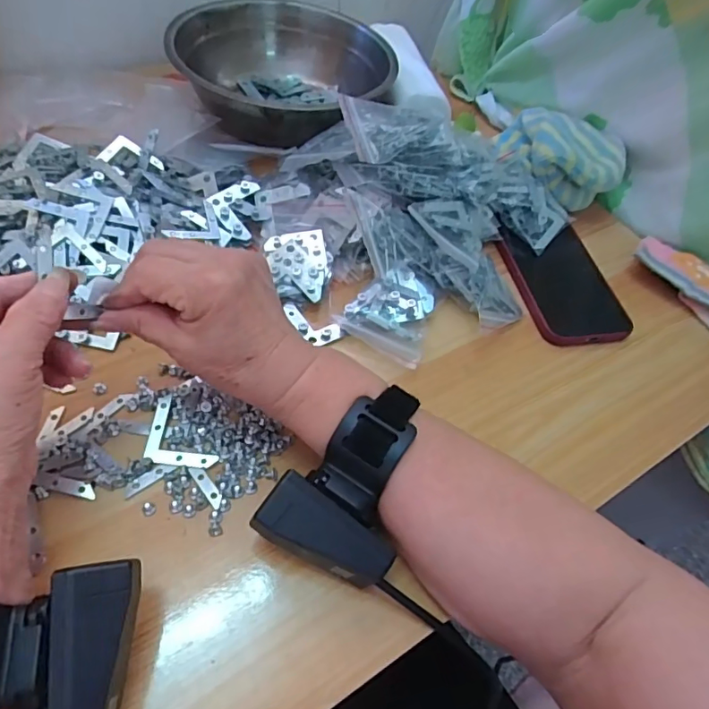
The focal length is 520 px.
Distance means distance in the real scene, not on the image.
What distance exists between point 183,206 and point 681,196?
44.1 cm

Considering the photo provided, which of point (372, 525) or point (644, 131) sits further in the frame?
point (644, 131)

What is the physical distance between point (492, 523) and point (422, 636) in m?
0.07

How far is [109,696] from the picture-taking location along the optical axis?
20.9 centimetres

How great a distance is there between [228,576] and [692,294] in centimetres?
42.5

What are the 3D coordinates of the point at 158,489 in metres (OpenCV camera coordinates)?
(-0.111, 0.076, 0.292)

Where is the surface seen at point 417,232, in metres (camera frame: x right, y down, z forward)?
(0.049, -0.095, 0.401)

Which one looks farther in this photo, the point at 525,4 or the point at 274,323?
the point at 525,4

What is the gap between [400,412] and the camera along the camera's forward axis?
10.75 inches

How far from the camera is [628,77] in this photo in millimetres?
480

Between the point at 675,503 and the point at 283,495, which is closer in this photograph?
the point at 283,495

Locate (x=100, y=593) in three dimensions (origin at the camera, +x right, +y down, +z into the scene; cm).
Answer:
(-10.6, 10.0, 21.5)

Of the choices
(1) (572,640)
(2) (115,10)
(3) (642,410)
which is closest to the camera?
(1) (572,640)

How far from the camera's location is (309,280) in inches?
15.20

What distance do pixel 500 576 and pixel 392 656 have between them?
70 millimetres

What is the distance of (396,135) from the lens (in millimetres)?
394

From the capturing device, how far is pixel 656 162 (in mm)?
487

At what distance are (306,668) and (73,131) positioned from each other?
0.48 meters

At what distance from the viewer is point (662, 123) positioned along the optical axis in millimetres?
474

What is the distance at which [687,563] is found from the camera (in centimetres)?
103.8

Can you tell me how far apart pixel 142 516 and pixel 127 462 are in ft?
0.11

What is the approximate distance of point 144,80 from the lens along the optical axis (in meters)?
0.54

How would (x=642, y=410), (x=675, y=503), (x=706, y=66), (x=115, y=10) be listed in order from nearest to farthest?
(x=642, y=410) → (x=706, y=66) → (x=115, y=10) → (x=675, y=503)
